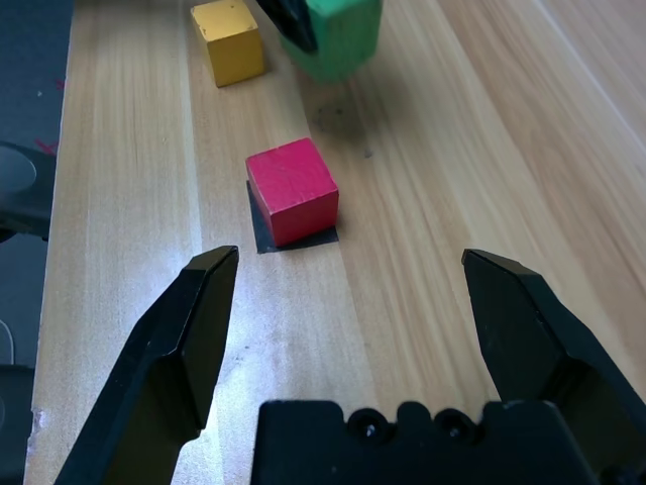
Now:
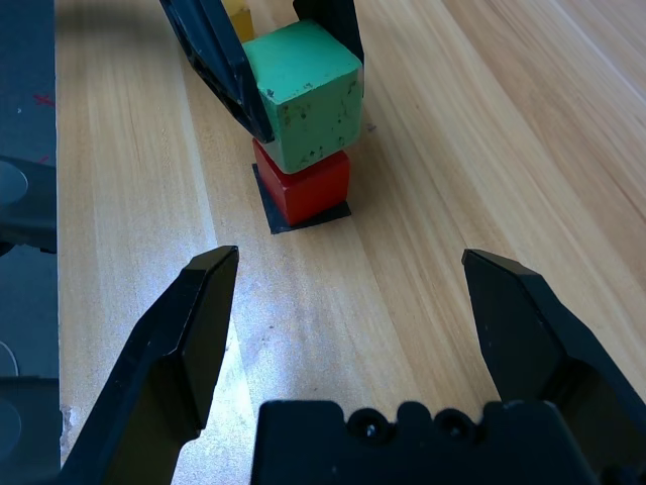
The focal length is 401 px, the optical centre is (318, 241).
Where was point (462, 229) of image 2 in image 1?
[448, 266]
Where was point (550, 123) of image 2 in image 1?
[548, 165]
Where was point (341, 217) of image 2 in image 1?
[328, 243]
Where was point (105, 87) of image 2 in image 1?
[113, 91]
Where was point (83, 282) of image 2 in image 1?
[68, 284]
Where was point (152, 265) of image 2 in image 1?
[138, 274]
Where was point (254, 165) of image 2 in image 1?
[248, 181]
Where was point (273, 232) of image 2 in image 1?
[259, 252]
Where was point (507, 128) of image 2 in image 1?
[503, 166]
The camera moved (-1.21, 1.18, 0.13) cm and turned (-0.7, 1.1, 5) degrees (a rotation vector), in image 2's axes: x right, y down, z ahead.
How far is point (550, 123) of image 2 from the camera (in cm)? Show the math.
Match in image 1: (548, 165)
Lens distortion: small
Without the rotation = (548, 165) rotated by (0.7, -1.1, -5) degrees = (531, 141)
Shift in x = 531 − 550 = -19 px
Pixels from centre = 531 − 318 = 213 px
Depth = (focal length × move right − pixels from centre × move ahead) ÷ shift = (401 × (-1.21) − 213 × 0.13) ÷ (-19) = (-485.21 − 27.69) ÷ (-19) = -512.9 ÷ (-19) = 27.0 cm
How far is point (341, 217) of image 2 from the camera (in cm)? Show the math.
Match in image 1: (328, 243)
Lens distortion: small
Without the rotation = (328, 243) rotated by (0.7, -1.1, -5) degrees = (320, 238)
Shift in x = 320 − 341 = -21 px
Pixels from centre = 320 − 318 = 2 px
Depth = (focal length × move right − pixels from centre × move ahead) ÷ shift = (401 × (-1.21) − 2 × 0.13) ÷ (-21) = (-485.21 − 0.26) ÷ (-21) = -485.47 ÷ (-21) = 23.1 cm
